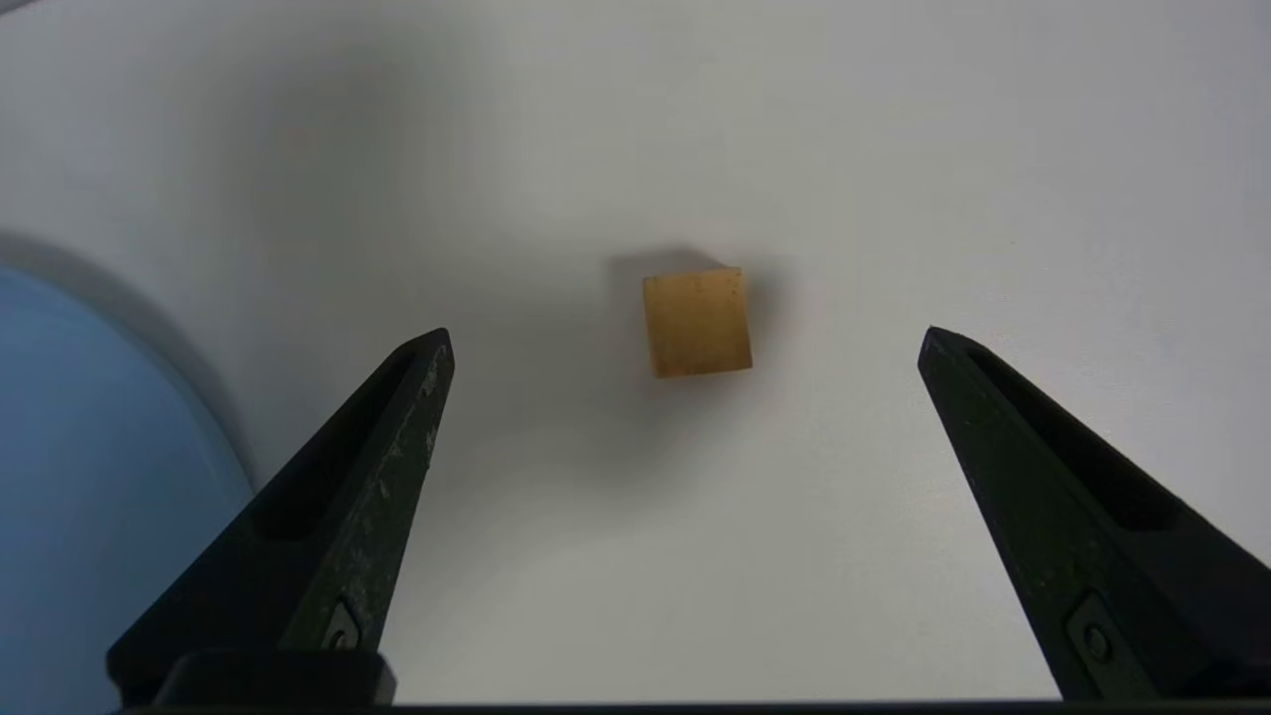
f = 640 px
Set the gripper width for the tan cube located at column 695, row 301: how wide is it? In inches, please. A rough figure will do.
Approximately 1 in.

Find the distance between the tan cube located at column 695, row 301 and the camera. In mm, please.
It's 161 mm away.

